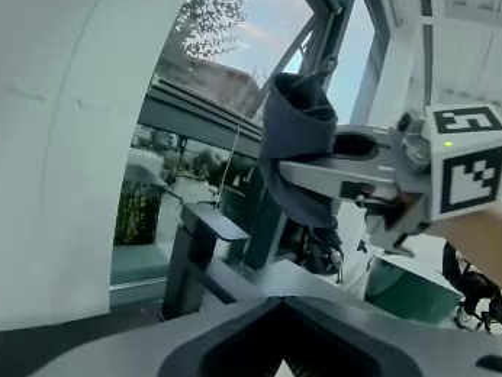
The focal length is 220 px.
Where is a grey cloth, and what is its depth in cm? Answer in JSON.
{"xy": [301, 122], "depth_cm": 15.5}
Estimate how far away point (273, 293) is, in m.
0.47
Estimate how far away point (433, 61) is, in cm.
203.3
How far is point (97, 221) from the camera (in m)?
0.23
